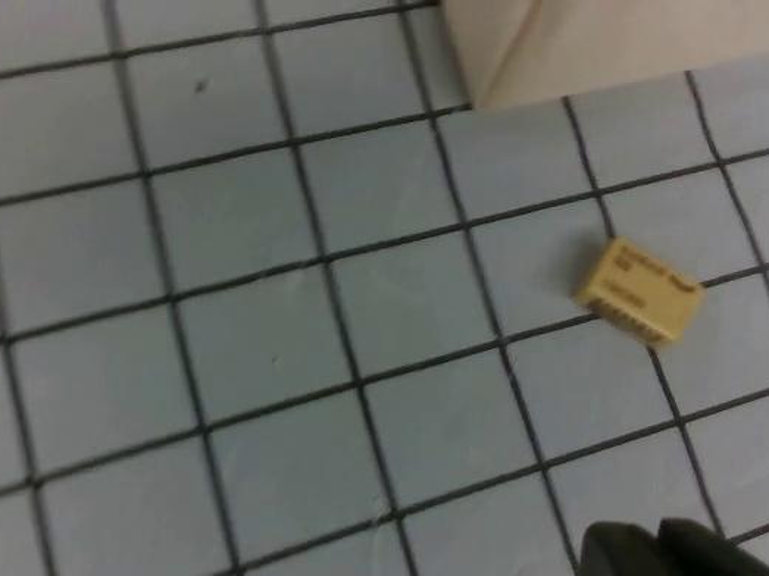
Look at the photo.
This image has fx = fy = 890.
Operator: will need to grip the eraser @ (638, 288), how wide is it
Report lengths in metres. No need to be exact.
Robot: 0.04
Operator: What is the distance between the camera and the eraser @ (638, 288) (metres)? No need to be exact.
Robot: 0.31
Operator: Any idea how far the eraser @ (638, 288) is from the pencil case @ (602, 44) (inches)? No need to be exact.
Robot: 3
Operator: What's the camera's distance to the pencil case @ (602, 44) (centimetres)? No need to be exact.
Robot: 29
